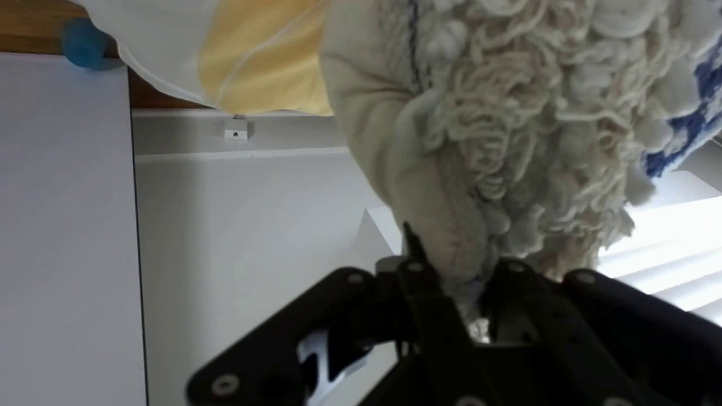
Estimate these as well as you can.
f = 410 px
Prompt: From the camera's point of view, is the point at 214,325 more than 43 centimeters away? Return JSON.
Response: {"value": true}

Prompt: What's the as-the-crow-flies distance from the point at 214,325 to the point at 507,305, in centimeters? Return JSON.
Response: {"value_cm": 57.5}

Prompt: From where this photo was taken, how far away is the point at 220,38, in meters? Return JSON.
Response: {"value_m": 0.270}

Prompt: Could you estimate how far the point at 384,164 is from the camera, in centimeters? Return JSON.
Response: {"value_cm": 15.0}

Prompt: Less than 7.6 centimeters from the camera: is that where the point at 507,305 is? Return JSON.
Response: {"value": false}

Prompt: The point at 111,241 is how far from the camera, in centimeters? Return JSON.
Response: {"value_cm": 56.3}

